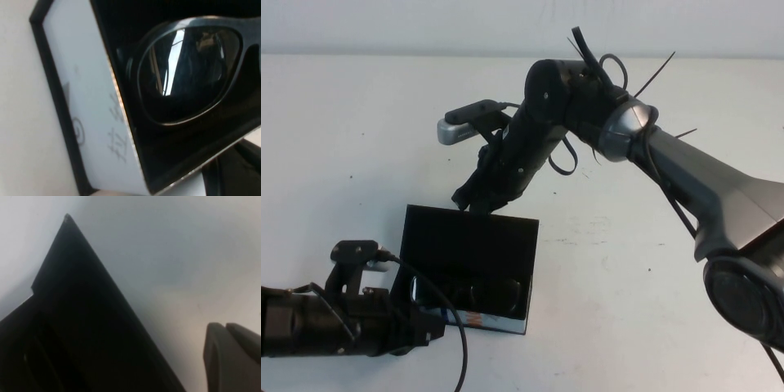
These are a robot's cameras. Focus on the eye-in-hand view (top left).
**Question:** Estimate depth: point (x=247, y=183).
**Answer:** ~7.4 cm

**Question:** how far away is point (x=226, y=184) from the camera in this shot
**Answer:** ~7.3 cm

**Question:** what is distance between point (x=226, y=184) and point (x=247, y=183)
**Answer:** ~0.7 cm

